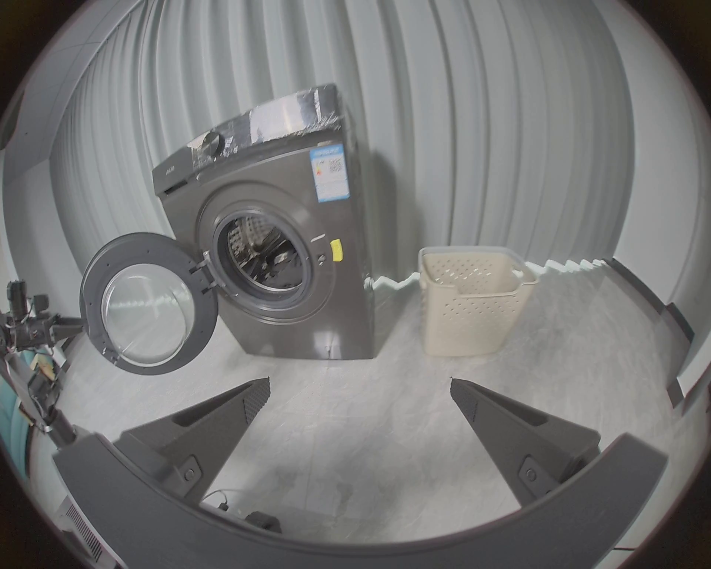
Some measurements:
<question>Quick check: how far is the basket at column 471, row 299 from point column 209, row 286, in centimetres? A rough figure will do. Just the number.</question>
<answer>81</answer>
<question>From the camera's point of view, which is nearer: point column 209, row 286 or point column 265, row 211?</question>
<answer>point column 265, row 211</answer>
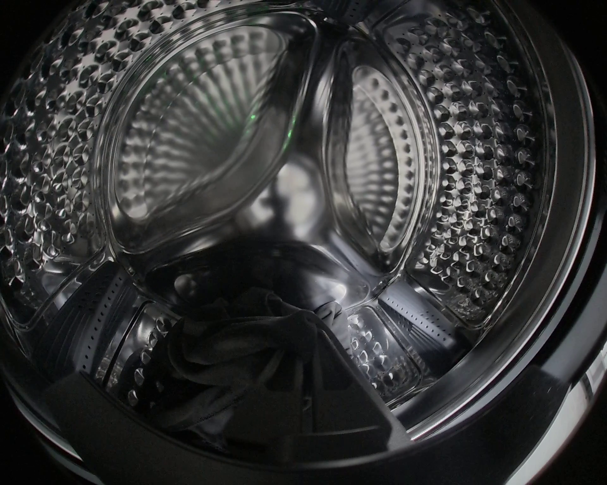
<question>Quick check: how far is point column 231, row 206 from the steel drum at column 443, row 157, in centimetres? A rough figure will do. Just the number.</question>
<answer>30</answer>
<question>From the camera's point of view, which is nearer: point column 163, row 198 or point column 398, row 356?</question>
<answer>point column 163, row 198</answer>
